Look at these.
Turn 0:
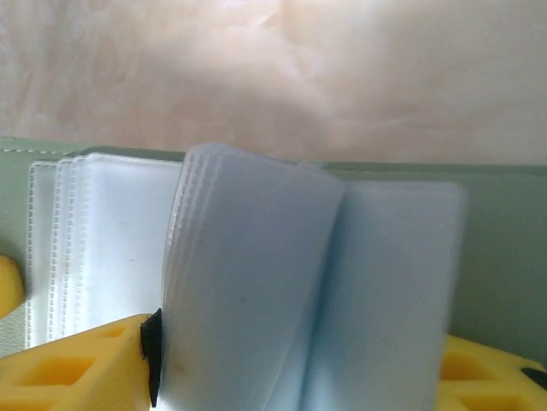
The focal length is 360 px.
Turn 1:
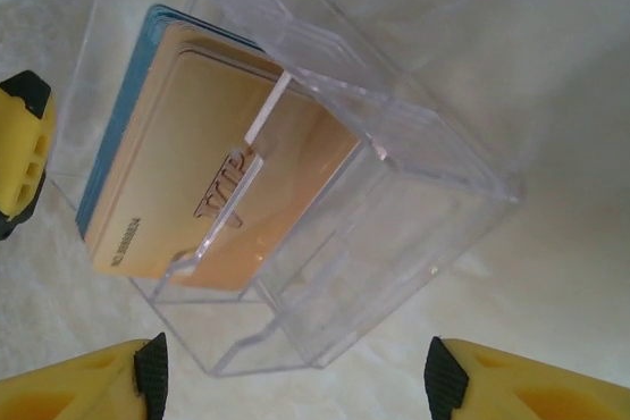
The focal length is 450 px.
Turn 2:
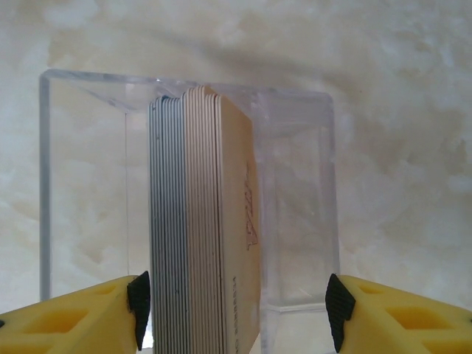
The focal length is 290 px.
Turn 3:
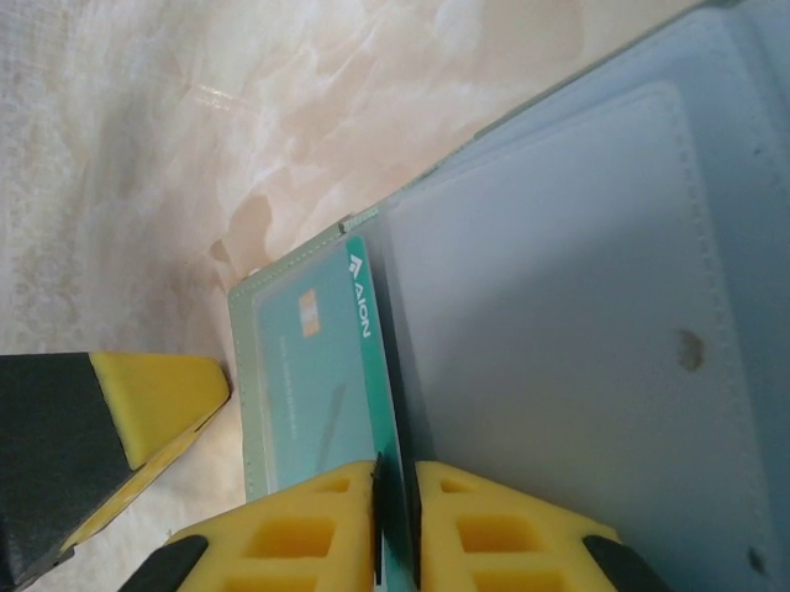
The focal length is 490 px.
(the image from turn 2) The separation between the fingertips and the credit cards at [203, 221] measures 1.1 in.
